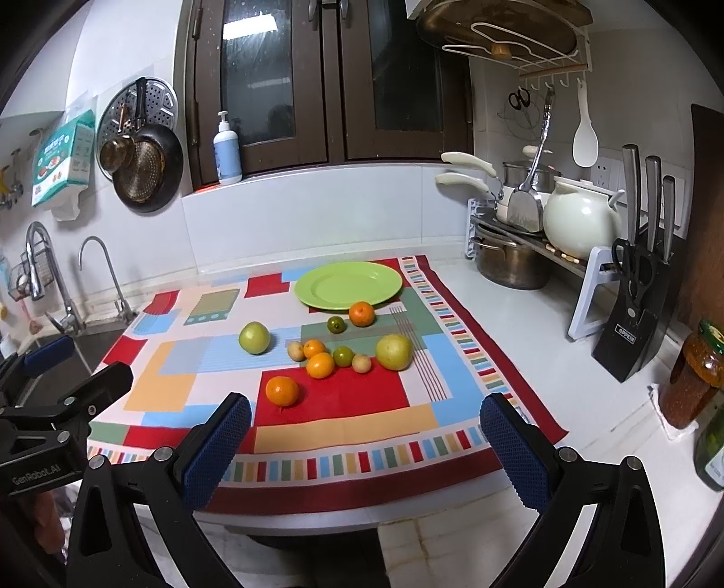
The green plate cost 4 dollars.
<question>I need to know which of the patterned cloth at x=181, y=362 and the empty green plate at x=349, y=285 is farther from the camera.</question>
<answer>For the patterned cloth at x=181, y=362 versus the empty green plate at x=349, y=285, the deeper object is the empty green plate.</answer>
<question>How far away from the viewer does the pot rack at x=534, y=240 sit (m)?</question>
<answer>The depth at the pot rack at x=534, y=240 is 0.458 metres.</answer>
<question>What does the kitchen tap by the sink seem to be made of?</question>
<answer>Shiny metal</answer>
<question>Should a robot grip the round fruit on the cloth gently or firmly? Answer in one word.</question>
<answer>Gently</answer>
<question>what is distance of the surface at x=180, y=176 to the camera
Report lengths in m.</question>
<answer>The distance from the camera to the surface at x=180, y=176 is 0.496 metres.</answer>
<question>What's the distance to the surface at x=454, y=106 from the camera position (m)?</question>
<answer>From where the picture was taken, the surface at x=454, y=106 is about 0.580 metres away.</answer>
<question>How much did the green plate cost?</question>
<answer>4 dollars</answer>
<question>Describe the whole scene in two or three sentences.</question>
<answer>This is a kitchen counter with a colourful patterned cloth spread over it, holding a green plate and a scattering of round fruit. A sink is on the left, and pots, a knife block and jars are on the right. Dark-framed windows are behind the counter, and black gripper parts show in the foreground.</answer>
